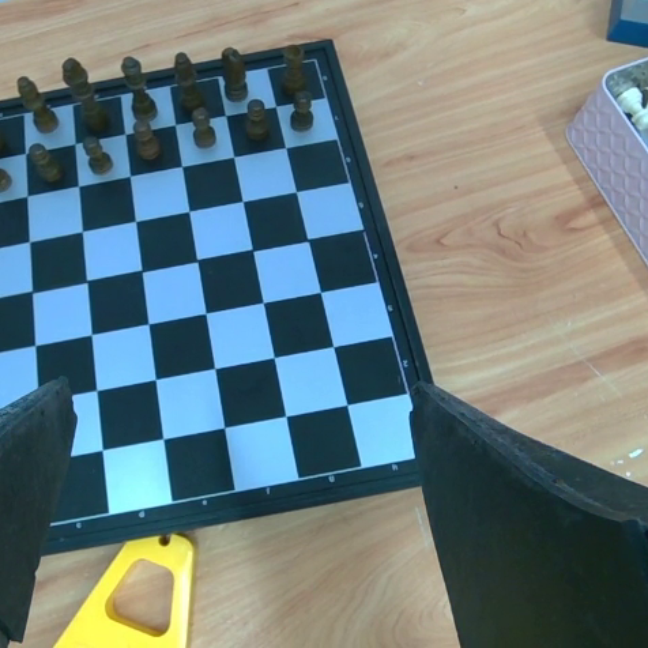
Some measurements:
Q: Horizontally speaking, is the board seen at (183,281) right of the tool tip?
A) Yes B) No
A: B
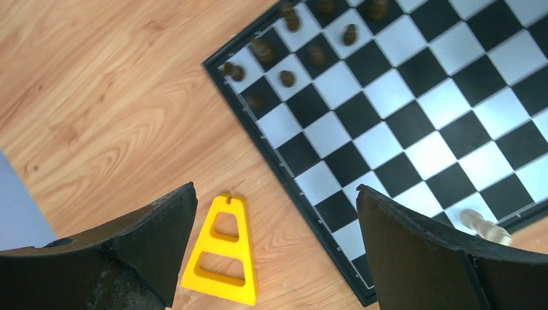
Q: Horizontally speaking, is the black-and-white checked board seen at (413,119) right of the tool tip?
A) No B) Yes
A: B
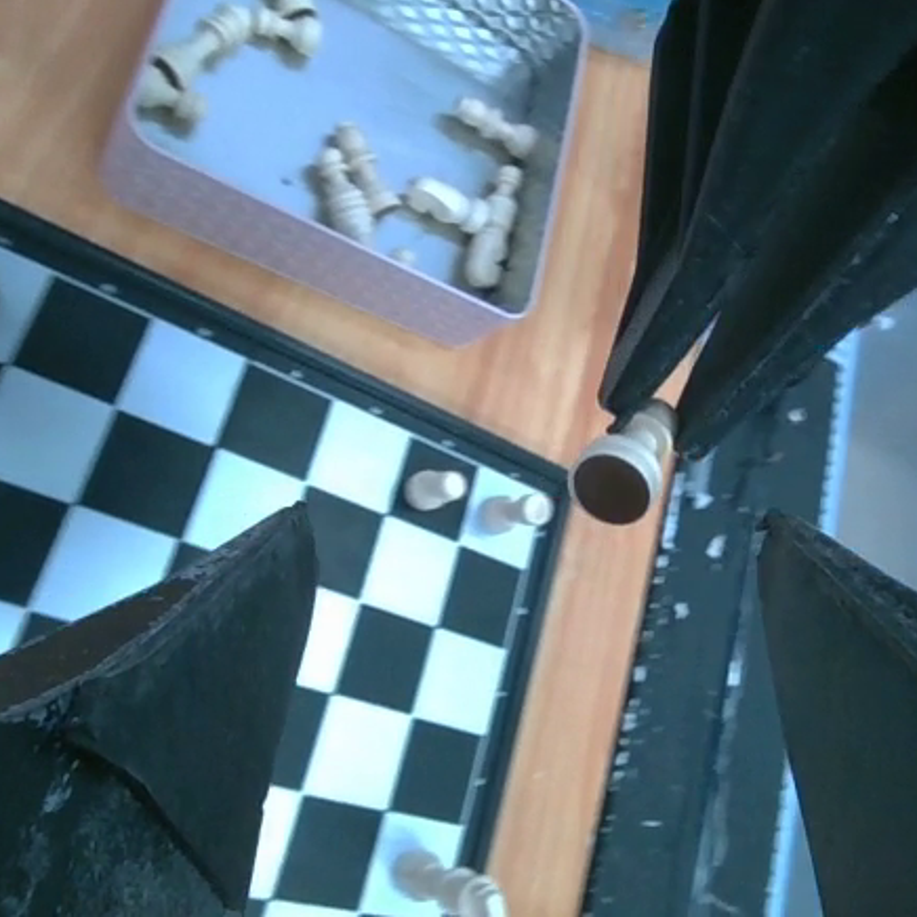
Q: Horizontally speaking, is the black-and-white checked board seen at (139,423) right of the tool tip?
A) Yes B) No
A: B
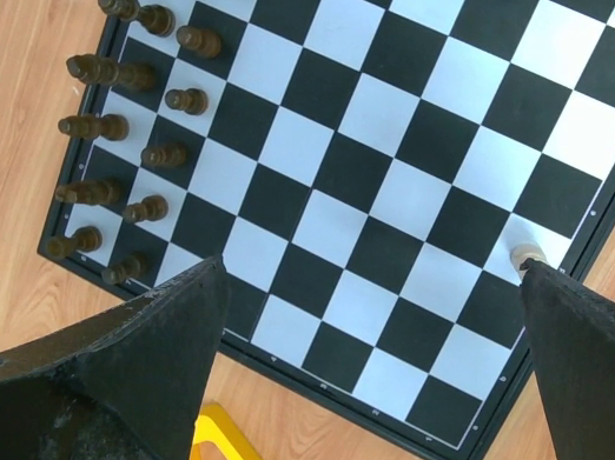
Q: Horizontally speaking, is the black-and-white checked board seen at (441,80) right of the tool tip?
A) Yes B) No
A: A
